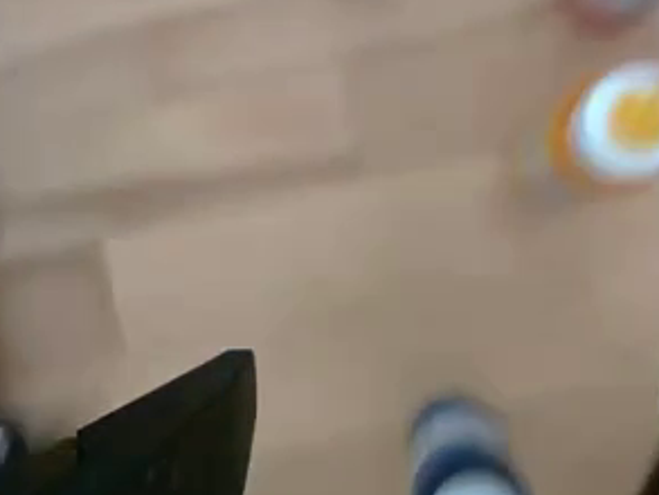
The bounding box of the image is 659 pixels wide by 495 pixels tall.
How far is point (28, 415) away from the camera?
11.34 inches

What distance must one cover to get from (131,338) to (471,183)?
14.5 cm

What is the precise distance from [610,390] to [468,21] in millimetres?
155

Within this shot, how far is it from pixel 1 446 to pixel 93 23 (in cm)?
16.0

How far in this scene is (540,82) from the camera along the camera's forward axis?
10.99 inches

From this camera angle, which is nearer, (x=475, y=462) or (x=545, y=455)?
(x=475, y=462)

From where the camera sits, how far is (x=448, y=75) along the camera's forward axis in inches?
11.02

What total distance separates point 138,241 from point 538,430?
17.3cm

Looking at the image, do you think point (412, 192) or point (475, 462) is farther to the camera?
point (412, 192)

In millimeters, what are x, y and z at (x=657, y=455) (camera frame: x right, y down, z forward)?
(41, 26, 88)

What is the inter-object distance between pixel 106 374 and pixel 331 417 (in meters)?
0.089

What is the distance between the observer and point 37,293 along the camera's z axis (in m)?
0.287

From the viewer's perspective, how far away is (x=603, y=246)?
0.281 metres

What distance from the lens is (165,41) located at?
0.282m

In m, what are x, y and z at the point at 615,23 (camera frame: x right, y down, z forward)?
(0.111, -0.087, 0.277)

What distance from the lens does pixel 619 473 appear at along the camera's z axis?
0.927 ft

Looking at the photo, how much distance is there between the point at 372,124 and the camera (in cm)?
28.1

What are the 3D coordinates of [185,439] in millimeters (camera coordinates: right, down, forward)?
(-16, 21, 80)

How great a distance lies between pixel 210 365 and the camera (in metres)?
0.100

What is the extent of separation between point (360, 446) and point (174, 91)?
6.11 inches
